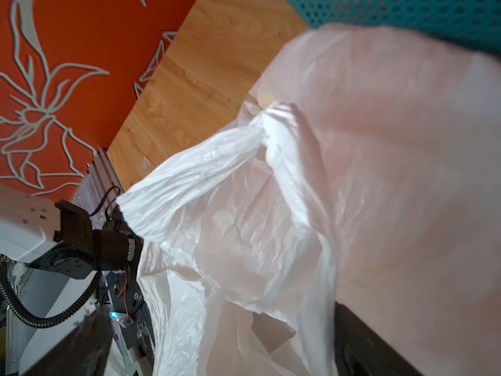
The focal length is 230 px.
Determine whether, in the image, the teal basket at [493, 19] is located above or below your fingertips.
above
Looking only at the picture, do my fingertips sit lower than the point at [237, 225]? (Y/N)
Y
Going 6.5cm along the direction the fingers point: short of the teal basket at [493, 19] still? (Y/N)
Y
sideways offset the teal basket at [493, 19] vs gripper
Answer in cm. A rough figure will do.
19cm to the right
